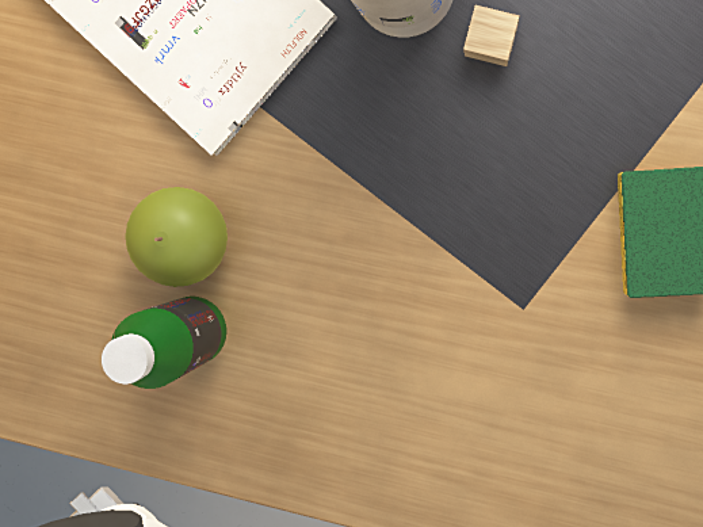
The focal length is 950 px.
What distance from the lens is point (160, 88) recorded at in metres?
0.72

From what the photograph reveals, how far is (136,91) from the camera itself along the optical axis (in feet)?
2.43

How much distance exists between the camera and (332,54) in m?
0.72

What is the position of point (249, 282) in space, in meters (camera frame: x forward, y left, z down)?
(0.738, 0.078, 0.015)

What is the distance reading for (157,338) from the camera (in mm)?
631

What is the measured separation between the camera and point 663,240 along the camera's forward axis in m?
0.66

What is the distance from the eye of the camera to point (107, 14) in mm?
726

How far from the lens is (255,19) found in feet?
2.33

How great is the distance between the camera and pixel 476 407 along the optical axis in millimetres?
718

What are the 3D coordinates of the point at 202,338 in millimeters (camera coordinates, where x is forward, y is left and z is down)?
(683, 106, 53)

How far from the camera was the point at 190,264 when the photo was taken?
2.241 ft
